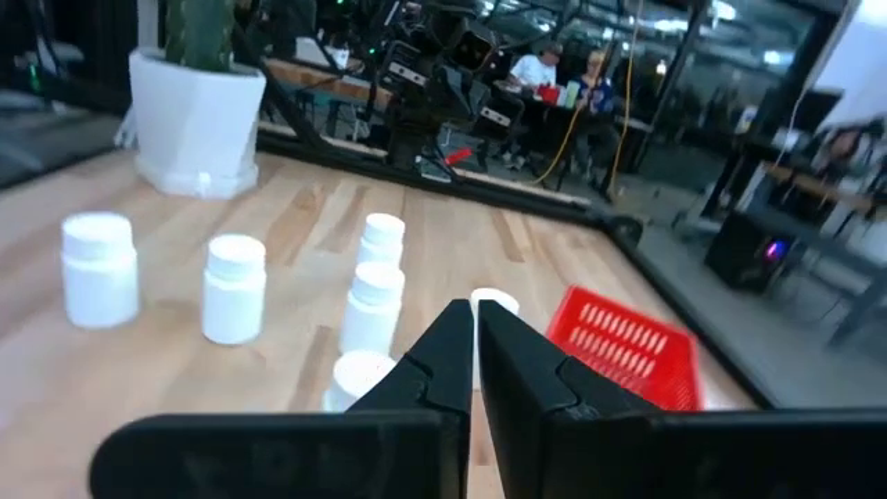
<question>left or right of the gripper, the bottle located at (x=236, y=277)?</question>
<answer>left</answer>
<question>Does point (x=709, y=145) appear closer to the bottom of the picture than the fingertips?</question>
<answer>no</answer>
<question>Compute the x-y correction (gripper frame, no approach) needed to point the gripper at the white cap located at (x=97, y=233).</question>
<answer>226 mm left, 35 mm down</answer>
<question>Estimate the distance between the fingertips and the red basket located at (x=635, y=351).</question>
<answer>341 mm</answer>
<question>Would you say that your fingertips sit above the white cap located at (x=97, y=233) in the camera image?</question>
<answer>no</answer>
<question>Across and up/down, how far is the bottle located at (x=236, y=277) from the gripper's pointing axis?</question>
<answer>148 mm left, 69 mm down</answer>
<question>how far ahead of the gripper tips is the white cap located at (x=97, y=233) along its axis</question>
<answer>169 mm</answer>
